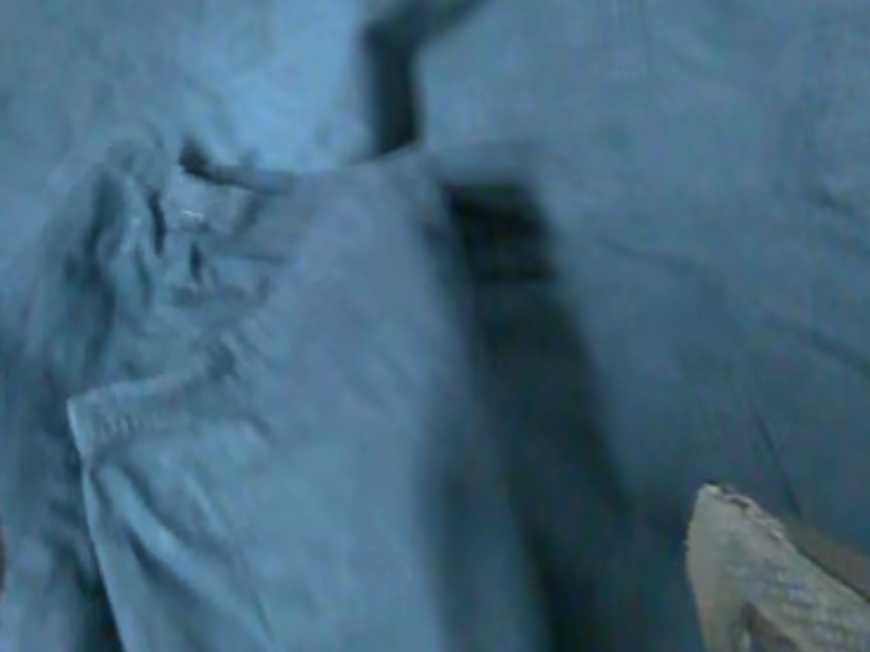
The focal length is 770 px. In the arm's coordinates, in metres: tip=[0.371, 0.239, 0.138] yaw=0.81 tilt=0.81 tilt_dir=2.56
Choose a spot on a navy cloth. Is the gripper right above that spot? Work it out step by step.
Navy cloth: at (342, 209)
Spot straight below the gripper: (409, 553)
Gap right in the image ≈ -0.016 m
Gap up in the image ≈ 0.087 m
Image right, in the arm's axes = (cos(yaw), sin(yaw)) = (cos(0.81), sin(0.81)) = (0.689, 0.724)
Image up, in the arm's axes = (-sin(yaw), cos(yaw)) = (-0.724, 0.689)
Move = gap right * image right + gap up * image up = -0.016 * (0.689, 0.724) + 0.087 * (-0.724, 0.689) = (-0.074, 0.048) m
Goal = tip + move = (0.371, 0.239) + (-0.074, 0.048) = (0.297, 0.287) m
Length of the move = sqrt((-0.074)^2 + 0.048^2) = 0.088 m
Lined up (within 0.02 m)? 0.088 >= 0.02, so no
